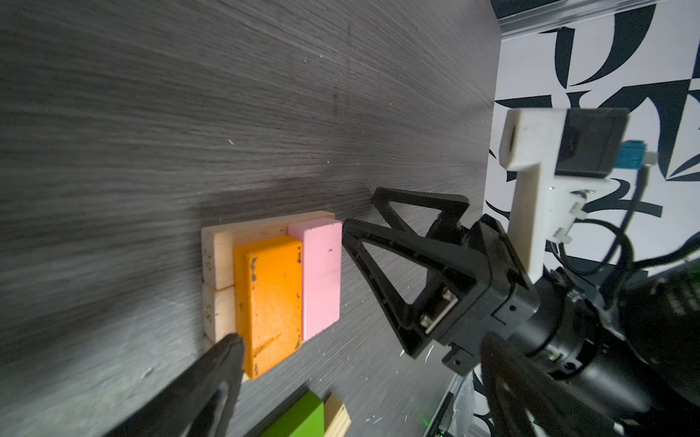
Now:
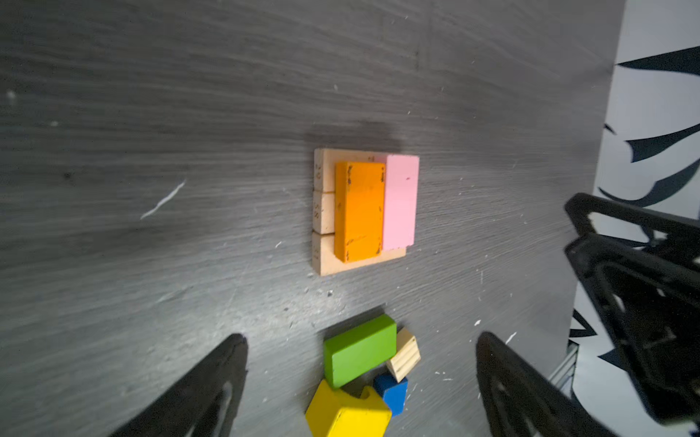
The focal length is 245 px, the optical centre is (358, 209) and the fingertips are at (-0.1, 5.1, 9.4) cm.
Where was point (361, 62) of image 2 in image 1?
[266, 108]
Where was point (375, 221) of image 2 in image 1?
[292, 312]
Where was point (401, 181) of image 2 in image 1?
[322, 255]
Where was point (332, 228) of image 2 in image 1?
[233, 332]
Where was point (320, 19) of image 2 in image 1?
[202, 53]
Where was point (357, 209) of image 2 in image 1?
[266, 306]
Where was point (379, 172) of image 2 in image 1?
[294, 253]
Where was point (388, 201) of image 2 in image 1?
[308, 283]
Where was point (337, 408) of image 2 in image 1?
out of view
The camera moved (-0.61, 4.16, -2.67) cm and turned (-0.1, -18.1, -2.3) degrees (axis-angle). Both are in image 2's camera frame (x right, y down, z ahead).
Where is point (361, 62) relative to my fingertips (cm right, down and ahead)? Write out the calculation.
Match in image 1: (266, 108)
Lens distortion: small, but non-square pixels can throw off triangulation
Depth ≈ 16.7 cm
Right of the camera ≈ 0.2 cm
Down from the camera ≈ -9.3 cm
Offset = (right, down, depth) - fingertips = (0.2, -9.3, 16.7) - (-0.1, 5.1, 9.4) = (0.3, -14.4, 7.3) cm
Between the fingers? no
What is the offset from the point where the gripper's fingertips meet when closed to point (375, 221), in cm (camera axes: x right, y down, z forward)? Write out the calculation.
Match in image 1: (292, 312)
Lens distortion: small
Without the rotation = (292, 312) rotated by (0.1, 18.1, 2.3) degrees = (367, 307)
Parallax in y = 307 - 221 = 86 px
Pixels from centre = 307 - 209 = 98 px
Depth = (focal length × move down - pixels from centre × move ahead) / parallax = (245 × 4.16 - 98 × (-2.67)) / 86 = (1019.2 - (-261.66)) / 86 = 1280.86 / 86 = 14.9 cm
Right of the camera = (x - centre x) × depth / focal length = (375 - 358) × 14.9 / 245 = 1.0 cm
Down from the camera = (y - centre y) × depth / focal length = (221 - 209) × 14.9 / 245 = 0.7 cm
Offset = (right, down, depth) - fingertips = (1.0, 0.7, 14.9) - (-0.1, 5.1, 9.4) = (1.1, -4.4, 5.5) cm
Between the fingers? no
